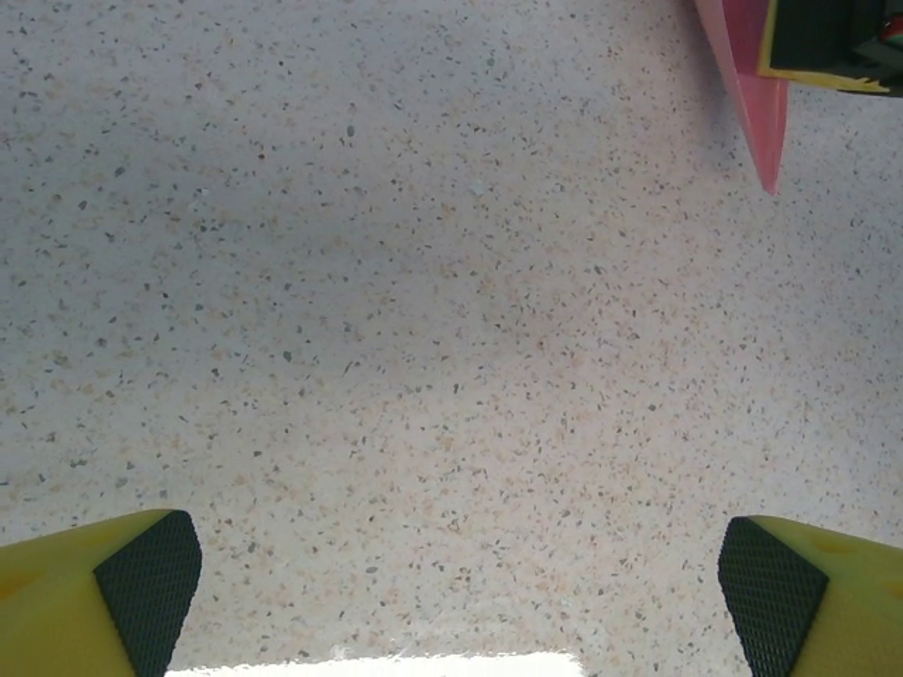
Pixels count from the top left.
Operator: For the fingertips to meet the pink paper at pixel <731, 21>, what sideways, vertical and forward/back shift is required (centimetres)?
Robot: Approximately 14.0 cm to the right, 9.1 cm up and 26.3 cm forward.
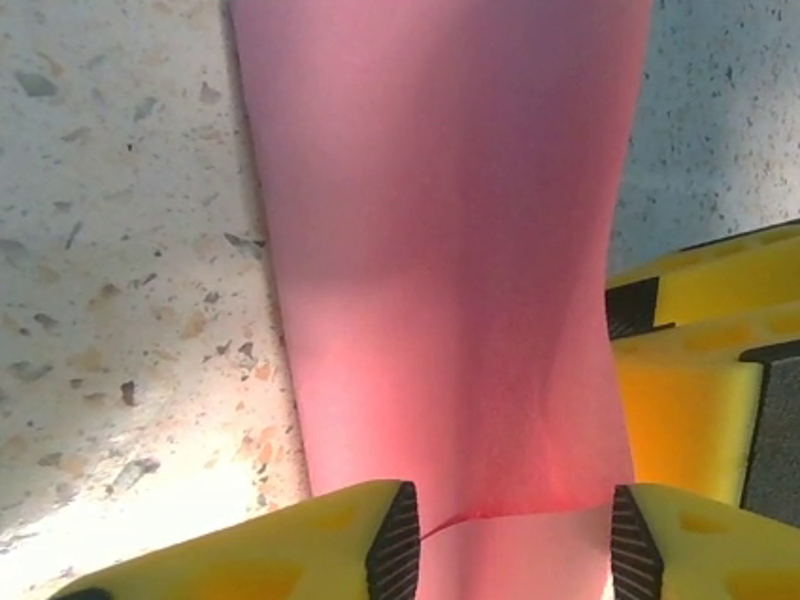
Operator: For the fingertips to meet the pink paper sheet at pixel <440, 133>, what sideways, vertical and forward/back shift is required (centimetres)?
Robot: Approximately 1.3 cm to the left, 3.4 cm up and 5.0 cm forward.
